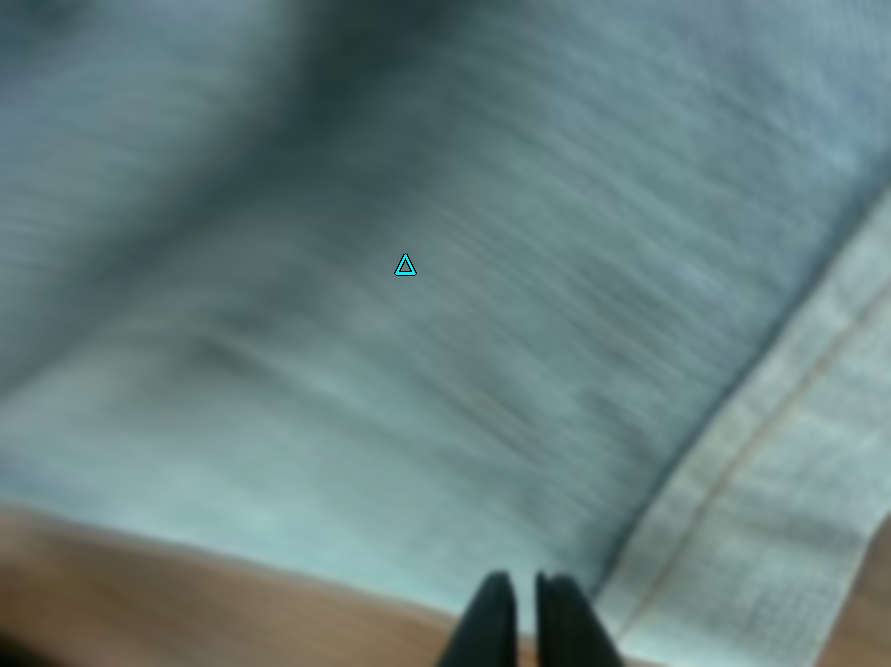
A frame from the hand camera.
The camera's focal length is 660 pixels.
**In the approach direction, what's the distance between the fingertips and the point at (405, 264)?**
4.7 cm.

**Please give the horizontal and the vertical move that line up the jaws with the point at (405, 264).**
Left 2.5 cm, up 3.7 cm.

